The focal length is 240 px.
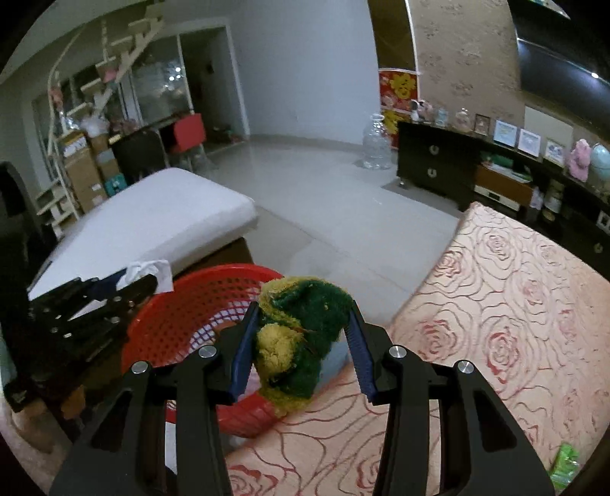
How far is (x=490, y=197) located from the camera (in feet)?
3.141

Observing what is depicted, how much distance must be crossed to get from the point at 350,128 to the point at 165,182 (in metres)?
1.787

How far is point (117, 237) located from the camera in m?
0.480

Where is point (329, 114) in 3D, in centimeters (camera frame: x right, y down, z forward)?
(26.7, -135.4, 203.9)

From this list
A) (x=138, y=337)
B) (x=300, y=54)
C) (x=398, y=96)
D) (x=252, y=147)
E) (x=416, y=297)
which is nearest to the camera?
(x=138, y=337)

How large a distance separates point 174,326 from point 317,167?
1795mm

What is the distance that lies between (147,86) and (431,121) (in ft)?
11.127

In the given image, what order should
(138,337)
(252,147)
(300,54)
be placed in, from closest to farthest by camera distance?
(138,337) < (300,54) < (252,147)

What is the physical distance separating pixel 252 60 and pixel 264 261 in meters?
2.975

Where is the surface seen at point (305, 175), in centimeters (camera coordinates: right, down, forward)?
(2.3, -58.5, 175.2)

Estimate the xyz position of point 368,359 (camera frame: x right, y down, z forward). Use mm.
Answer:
(23, 38, 74)

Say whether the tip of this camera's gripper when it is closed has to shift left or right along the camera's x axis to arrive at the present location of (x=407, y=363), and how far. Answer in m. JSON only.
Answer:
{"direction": "right", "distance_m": 0.034}

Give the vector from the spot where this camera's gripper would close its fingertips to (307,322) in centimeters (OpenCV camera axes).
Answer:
(0.1, -0.5, -2.7)

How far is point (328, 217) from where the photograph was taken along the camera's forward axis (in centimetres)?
123.0

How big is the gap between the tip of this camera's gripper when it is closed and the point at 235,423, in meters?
0.143

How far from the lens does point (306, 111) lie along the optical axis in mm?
2249

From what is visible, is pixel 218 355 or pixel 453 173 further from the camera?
pixel 453 173

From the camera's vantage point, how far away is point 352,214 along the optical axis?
1220mm

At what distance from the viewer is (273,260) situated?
1.017 metres

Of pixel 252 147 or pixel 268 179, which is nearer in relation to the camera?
pixel 268 179

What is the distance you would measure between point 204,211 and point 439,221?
3.585ft

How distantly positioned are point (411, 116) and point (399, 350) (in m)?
1.508

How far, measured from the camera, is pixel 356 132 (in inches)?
76.35

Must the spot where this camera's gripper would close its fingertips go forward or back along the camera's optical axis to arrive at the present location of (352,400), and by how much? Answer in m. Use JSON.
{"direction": "forward", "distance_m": 0.067}

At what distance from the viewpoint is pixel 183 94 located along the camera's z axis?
2.520 meters

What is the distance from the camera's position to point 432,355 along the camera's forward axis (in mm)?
216

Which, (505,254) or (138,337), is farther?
(505,254)
